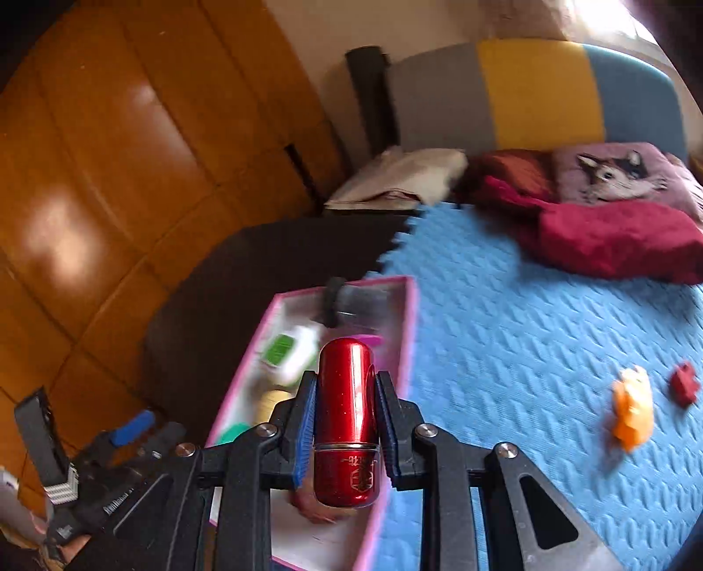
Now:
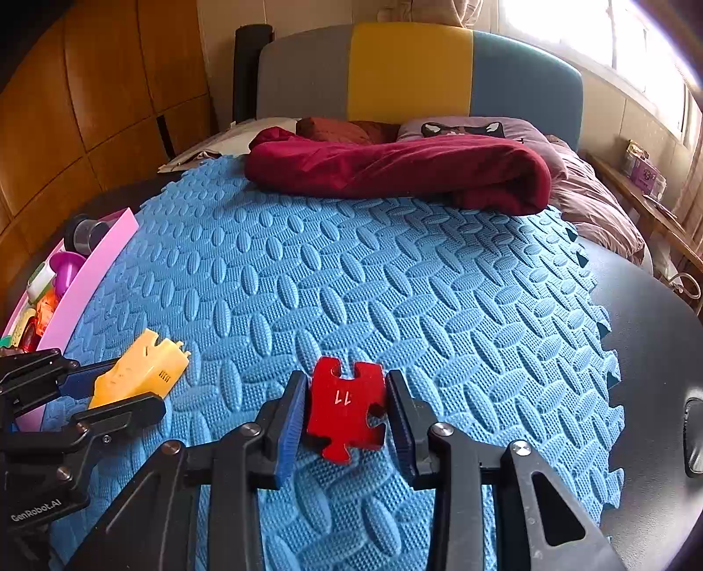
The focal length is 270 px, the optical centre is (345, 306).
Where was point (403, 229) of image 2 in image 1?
[650, 309]
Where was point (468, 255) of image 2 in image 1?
[680, 328]
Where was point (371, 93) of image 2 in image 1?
[517, 119]
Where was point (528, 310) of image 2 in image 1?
out of view
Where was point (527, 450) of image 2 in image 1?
on the gripper
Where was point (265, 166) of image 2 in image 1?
[553, 245]
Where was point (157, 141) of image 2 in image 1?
[289, 171]
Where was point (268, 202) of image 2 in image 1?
[556, 280]
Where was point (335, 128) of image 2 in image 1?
[522, 170]
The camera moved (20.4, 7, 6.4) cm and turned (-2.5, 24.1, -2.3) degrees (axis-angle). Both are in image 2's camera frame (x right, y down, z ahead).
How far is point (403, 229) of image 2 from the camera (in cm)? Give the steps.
Same point in image 1: (650, 309)
Lens distortion: too large to triangulate
Estimated depth ≈ 21.0 cm
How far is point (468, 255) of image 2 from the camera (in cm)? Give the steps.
Same point in image 1: (680, 328)
Lens distortion: too large to triangulate
Estimated depth ≈ 18.9 cm
